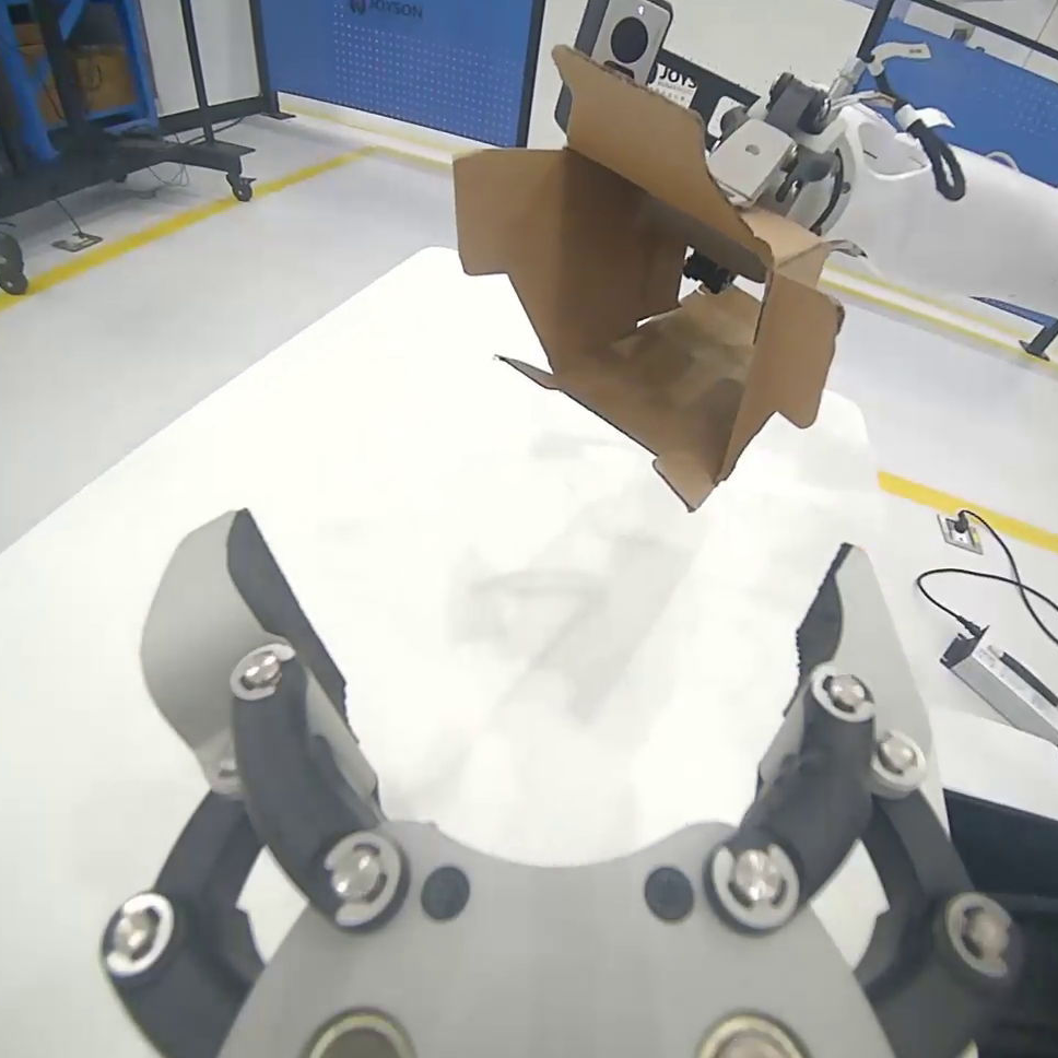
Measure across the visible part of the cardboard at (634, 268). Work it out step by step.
Actual size ≈ 12.5 cm
Opposite edges: (500, 148), (809, 423)
Size in pixels = √((809 − 500)² + (423 − 148)²) = 414 px
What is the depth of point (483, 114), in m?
2.599
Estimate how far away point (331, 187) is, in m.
2.296
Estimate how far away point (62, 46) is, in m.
1.533
